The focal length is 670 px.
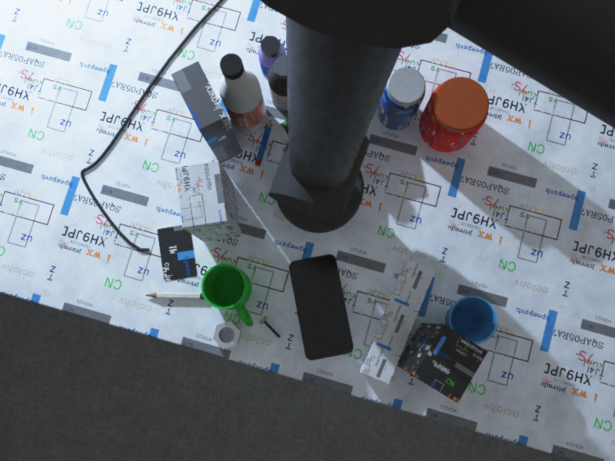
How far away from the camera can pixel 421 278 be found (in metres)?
1.028

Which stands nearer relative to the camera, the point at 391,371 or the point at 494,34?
the point at 494,34

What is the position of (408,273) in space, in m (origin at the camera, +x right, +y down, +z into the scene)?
(0.155, 0.066, 1.030)

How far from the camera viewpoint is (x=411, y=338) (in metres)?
1.051

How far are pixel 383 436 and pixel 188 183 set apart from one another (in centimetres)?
105.0

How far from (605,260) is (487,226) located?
193 millimetres

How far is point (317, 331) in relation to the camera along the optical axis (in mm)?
1047

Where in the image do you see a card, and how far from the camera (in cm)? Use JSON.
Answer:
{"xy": [177, 253], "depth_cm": 107.4}

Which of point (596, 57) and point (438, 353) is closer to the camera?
point (596, 57)

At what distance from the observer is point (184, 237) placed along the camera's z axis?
1077 millimetres

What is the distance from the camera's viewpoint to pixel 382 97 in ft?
3.329

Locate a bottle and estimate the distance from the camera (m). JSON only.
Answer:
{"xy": [241, 95], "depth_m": 0.937}

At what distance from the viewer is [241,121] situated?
1027 millimetres

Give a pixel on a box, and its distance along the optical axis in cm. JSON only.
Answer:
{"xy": [397, 321], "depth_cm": 102.1}

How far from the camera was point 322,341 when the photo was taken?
104.5cm

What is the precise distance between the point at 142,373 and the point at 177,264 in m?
0.771

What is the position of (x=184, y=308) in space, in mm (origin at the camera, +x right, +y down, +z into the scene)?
(-195, 124, 1063)

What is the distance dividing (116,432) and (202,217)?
1034 millimetres

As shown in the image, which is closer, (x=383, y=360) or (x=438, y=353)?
(x=438, y=353)

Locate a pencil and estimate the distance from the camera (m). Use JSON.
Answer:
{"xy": [177, 296], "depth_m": 1.056}

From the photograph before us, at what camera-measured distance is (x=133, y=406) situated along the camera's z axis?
172.9cm
